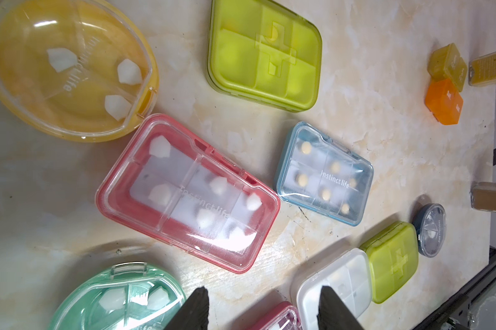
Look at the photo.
Prompt: The small orange block: how far in front of the fingers, along the direction the hand points? Roughly is fine.
Response: 250 mm

Prompt: What direction, left or right, puts the gripper in line with the small orange block?
Response: Right

Prompt: Going by the picture from the wrist, should the gripper shift up or shift down to point at the small orange block?
Response: Up

